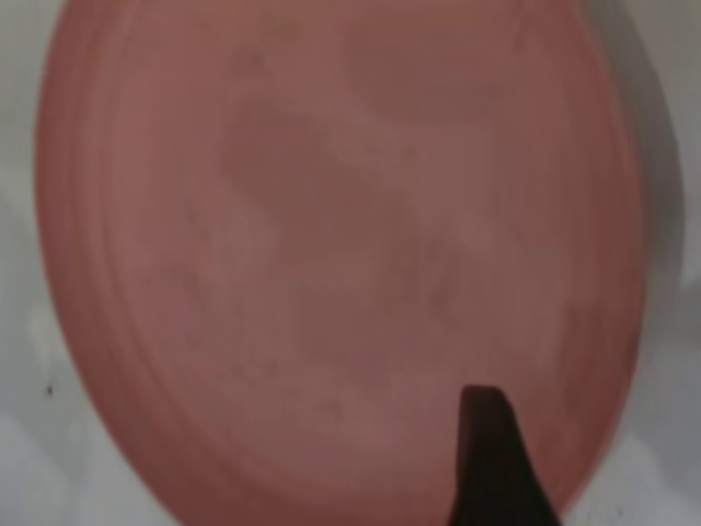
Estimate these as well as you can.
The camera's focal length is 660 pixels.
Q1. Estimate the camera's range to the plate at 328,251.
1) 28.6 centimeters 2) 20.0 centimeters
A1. 2

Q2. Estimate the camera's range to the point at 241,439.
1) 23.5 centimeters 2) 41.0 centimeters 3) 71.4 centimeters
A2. 1

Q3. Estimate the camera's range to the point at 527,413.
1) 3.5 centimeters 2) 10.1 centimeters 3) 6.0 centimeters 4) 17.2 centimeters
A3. 4

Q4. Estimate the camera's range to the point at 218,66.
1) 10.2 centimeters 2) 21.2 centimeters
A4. 2

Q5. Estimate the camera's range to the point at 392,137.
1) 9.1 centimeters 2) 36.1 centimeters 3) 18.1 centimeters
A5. 3

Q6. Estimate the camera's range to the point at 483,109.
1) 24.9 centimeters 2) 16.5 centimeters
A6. 2

